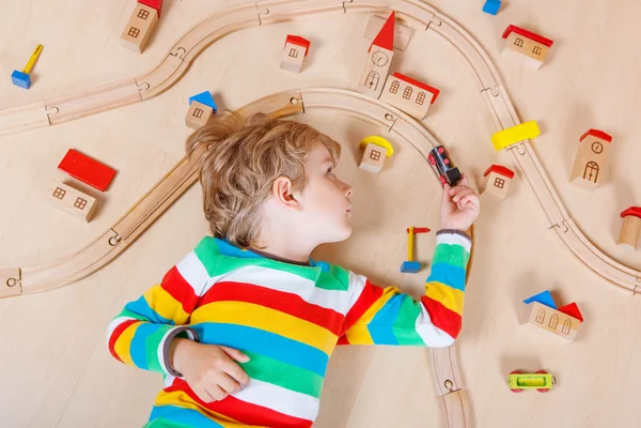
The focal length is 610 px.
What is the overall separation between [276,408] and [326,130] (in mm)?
557

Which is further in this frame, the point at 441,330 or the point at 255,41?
the point at 255,41

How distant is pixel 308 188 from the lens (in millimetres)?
1026

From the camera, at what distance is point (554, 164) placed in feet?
4.07

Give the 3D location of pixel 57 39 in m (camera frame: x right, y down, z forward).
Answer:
(-0.55, -0.37, 1.28)

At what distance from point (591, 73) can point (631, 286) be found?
462 mm

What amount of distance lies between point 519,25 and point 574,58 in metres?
0.14

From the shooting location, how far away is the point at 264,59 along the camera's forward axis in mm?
1276

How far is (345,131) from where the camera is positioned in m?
1.24

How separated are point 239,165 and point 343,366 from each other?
16.3 inches

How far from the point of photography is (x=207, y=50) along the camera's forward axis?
1274 mm

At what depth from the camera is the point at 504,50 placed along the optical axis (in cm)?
128

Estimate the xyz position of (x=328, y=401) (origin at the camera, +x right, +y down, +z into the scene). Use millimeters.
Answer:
(15, 341, 1111)

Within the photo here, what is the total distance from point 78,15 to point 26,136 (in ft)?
0.95

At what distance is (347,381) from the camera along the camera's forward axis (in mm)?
1121

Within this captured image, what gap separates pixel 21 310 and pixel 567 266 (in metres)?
1.03

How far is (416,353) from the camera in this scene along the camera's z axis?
1133 millimetres

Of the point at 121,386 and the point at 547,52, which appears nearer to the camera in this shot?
the point at 121,386

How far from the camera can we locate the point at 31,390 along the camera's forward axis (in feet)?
3.57

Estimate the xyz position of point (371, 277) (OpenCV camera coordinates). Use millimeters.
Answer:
(97, 122, 1170)
